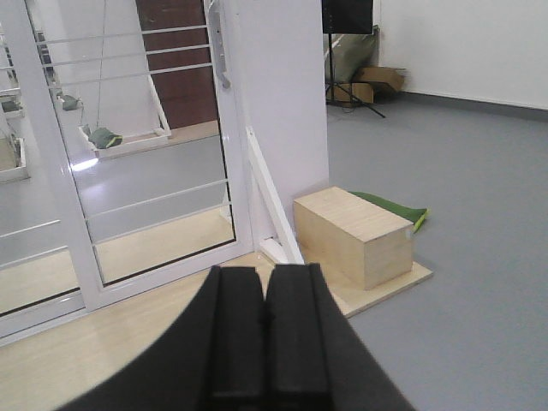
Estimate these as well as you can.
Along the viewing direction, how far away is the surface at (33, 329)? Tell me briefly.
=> About 5.1 ft.
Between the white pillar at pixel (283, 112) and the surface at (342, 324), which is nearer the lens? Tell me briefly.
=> The surface at (342, 324) sits closer.
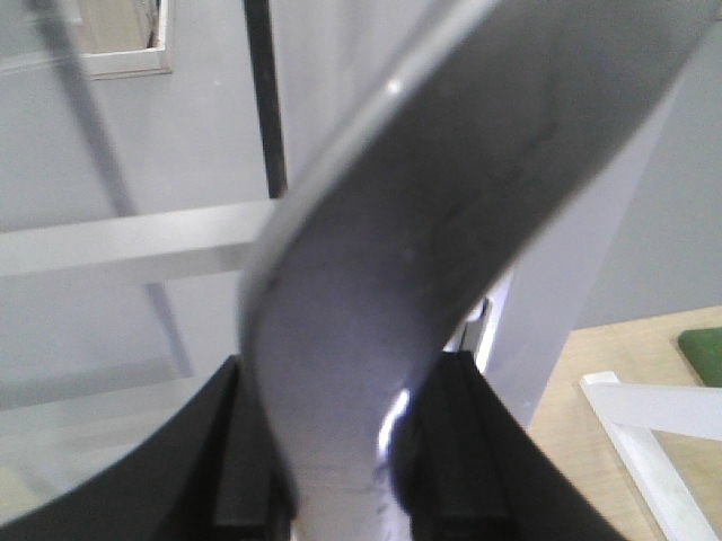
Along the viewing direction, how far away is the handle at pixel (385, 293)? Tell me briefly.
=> About 0.2 ft.
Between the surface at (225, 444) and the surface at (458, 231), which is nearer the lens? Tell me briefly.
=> The surface at (458, 231) sits closer.
